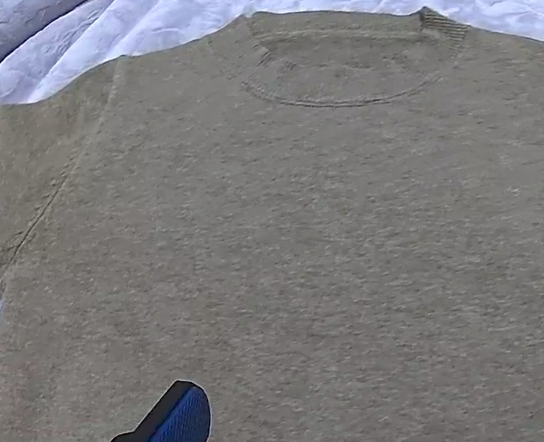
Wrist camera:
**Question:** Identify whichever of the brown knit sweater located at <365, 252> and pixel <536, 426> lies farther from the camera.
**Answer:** The brown knit sweater located at <365, 252>

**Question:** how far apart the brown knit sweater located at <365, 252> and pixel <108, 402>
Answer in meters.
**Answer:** About 0.151 m

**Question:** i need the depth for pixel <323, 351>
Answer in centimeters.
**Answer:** About 20.1 cm

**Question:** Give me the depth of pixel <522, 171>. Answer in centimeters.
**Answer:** About 22.3 cm

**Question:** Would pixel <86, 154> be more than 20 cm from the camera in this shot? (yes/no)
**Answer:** Yes

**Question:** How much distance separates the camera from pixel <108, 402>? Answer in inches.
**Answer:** About 8.2 in

